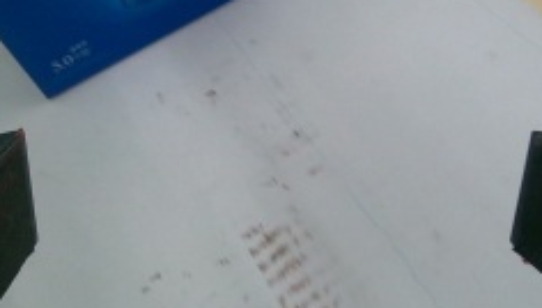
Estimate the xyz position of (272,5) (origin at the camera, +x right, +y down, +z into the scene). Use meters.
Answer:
(0.000, -0.128, 0.424)

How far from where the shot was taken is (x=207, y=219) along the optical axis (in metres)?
0.338

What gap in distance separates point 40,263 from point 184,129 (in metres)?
0.137

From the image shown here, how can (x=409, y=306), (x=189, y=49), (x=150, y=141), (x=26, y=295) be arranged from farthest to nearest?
(x=189, y=49) > (x=150, y=141) > (x=26, y=295) > (x=409, y=306)

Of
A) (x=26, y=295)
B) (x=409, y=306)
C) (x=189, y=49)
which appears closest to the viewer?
(x=409, y=306)

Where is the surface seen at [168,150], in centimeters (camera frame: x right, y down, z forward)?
(-7.6, -0.3, 36.5)

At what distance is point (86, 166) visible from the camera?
366mm

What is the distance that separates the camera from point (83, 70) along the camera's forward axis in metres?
0.394

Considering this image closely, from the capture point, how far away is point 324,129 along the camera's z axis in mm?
362

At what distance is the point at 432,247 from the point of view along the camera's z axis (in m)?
0.316

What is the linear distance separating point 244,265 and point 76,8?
217mm

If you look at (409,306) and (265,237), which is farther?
(265,237)

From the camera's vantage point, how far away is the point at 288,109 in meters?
0.373

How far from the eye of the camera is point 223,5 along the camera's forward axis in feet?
1.409

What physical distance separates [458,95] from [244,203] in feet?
0.556

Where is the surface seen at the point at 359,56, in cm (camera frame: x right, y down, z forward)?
(6.7, -7.6, 38.9)

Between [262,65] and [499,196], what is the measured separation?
0.189 metres

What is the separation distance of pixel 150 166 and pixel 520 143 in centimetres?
25.2

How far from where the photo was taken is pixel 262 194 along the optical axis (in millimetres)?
342

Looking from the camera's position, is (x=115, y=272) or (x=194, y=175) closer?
(x=115, y=272)

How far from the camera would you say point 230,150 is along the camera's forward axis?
361 millimetres

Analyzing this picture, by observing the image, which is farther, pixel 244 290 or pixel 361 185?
pixel 361 185

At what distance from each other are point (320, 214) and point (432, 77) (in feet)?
0.444
